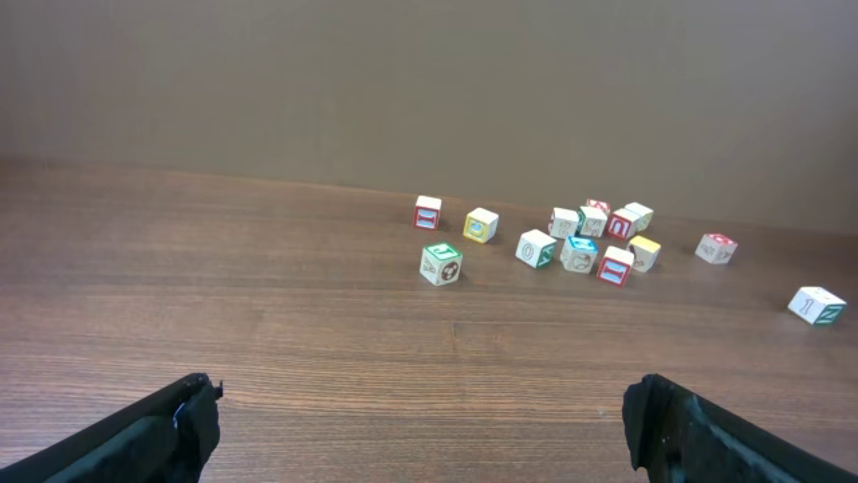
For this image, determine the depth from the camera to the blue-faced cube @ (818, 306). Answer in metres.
The distance from the camera to the blue-faced cube @ (818, 306) is 0.462 m.
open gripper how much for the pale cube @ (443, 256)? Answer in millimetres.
The physical width of the pale cube @ (443, 256) comes out to 40 mm.
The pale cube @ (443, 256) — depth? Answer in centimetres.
The camera sees the pale cube @ (443, 256) at a depth of 42.7 cm.
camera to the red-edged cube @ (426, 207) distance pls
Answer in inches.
Looking through the camera, the red-edged cube @ (426, 207) is about 20.7 in away.
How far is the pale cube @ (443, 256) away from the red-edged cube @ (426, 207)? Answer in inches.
The pale cube @ (443, 256) and the red-edged cube @ (426, 207) are 4.5 in apart.
